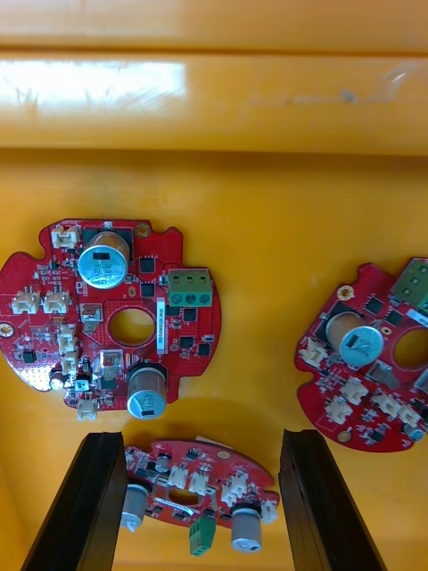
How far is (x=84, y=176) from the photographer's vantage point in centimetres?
12.6

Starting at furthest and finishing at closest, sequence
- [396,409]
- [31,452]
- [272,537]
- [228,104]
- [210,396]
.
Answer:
[272,537], [31,452], [210,396], [396,409], [228,104]

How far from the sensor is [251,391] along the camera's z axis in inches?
6.52

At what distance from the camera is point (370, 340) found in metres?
0.123

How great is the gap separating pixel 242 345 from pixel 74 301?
0.073 m

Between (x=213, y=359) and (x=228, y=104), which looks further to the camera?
(x=213, y=359)

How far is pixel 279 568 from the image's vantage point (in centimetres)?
23.1

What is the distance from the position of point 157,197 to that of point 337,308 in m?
0.081

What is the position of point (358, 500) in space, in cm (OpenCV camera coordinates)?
(8.7, 12.7, 19.7)

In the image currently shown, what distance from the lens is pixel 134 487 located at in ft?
0.604

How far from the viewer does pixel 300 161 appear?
4.80 inches

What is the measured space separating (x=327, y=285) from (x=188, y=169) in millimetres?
71

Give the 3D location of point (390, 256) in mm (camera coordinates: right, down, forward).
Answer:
(72, -8, 135)

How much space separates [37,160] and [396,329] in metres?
0.153

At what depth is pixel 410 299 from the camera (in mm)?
133

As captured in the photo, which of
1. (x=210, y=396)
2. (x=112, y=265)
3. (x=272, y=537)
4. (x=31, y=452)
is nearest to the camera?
(x=112, y=265)

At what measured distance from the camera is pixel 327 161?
12.2 centimetres

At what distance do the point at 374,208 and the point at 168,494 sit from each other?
179 millimetres

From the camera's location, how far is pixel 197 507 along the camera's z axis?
197 mm

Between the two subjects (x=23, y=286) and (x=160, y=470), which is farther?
(x=160, y=470)

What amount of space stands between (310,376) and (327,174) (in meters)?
0.088

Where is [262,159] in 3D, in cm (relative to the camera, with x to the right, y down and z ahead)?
(2.0, -4.1, 12.2)

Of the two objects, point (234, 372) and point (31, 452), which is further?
point (31, 452)
